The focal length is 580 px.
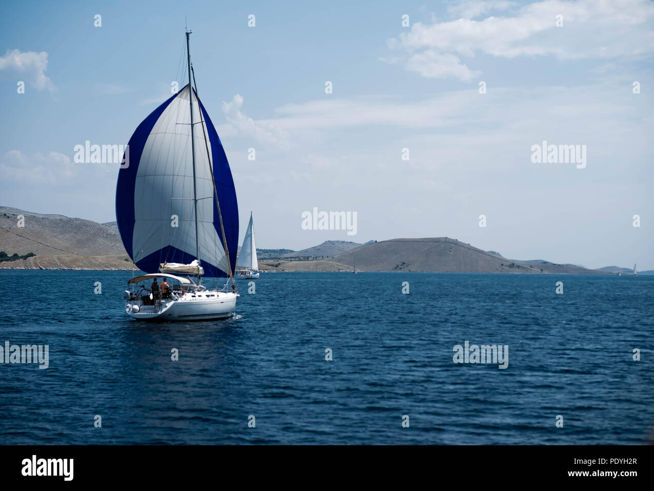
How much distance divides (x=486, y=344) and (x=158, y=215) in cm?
2415

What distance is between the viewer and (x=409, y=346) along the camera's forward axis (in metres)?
33.4

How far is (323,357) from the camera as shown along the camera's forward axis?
2936 cm

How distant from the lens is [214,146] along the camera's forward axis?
43.2 m

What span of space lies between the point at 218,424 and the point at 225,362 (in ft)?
32.4

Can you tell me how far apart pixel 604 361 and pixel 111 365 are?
24263 mm

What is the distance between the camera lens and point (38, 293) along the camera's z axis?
7753cm

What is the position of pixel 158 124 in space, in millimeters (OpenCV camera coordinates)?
(-12208, -8775, 41674)

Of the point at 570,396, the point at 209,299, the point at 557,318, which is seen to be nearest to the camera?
the point at 570,396

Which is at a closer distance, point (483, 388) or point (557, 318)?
point (483, 388)

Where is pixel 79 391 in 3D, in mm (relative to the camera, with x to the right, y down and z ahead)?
(-9264, 5456, 21553)

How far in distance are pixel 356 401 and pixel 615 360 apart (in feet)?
55.7

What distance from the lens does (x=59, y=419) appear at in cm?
1792

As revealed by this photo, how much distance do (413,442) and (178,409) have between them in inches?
316

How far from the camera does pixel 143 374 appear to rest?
2464cm

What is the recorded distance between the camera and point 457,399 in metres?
20.7

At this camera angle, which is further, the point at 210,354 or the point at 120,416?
the point at 210,354

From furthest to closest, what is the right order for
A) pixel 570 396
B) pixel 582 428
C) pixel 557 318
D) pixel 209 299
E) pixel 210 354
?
pixel 557 318, pixel 209 299, pixel 210 354, pixel 570 396, pixel 582 428

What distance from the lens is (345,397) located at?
20716mm

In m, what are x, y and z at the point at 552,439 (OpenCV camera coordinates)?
(6.38, 5.50, 16.27)

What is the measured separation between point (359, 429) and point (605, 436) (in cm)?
713

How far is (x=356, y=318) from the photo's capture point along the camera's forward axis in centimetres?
5086

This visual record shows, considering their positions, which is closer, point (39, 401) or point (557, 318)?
point (39, 401)
